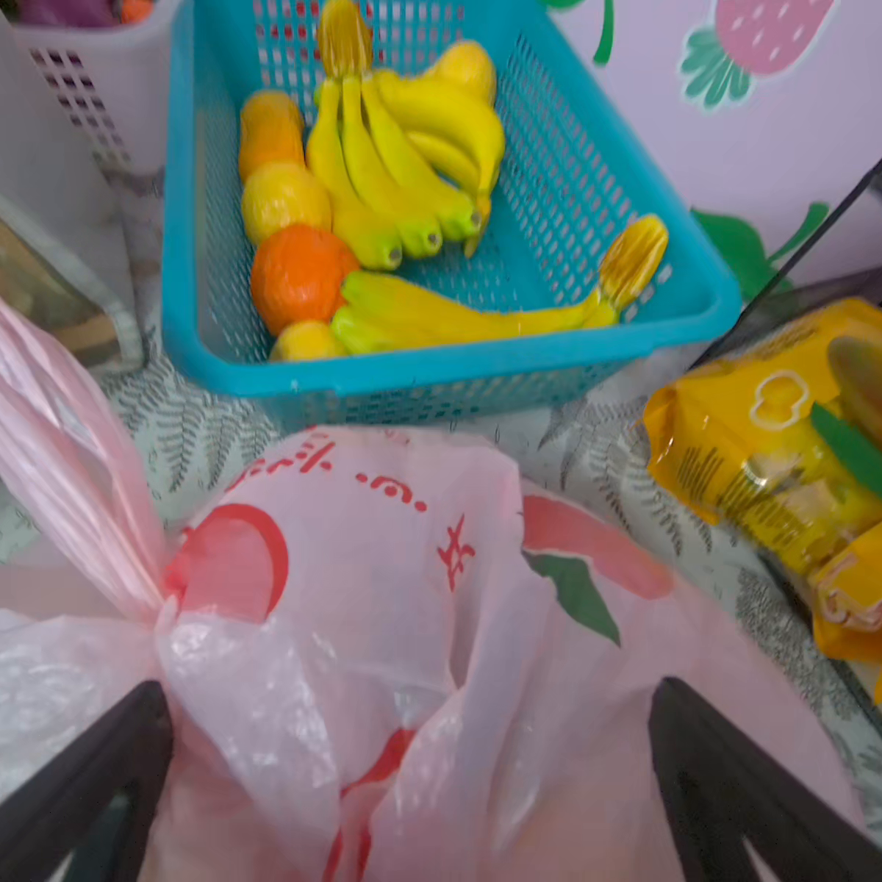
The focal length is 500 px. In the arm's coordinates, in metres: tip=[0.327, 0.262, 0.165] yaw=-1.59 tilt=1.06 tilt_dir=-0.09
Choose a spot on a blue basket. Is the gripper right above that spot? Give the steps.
Blue basket: pixel (581, 181)
Going straight down, the gripper lands at: (362, 750)
Gap right in the image ≈ 0.124 m
Gap up in the image ≈ 0.294 m
Image right, in the arm's axes = (cos(yaw), sin(yaw)) = (cos(-1.59), sin(-1.59)) = (-0.019, -1.000)
Image up, in the arm's axes = (-sin(yaw), cos(yaw)) = (1.000, -0.019)
Move = gap right · image right + gap up · image up = 0.124 · (-0.019, -1.000) + 0.294 · (1.000, -0.019) = (0.292, -0.130) m
Goal = tip + move = (0.327, 0.262) + (0.292, -0.130) = (0.619, 0.132) m
Distance to move = √(0.292² + (-0.130)²) = 0.320 m
Lined up (within 0.02 m)? 0.320 ≥ 0.02, so no
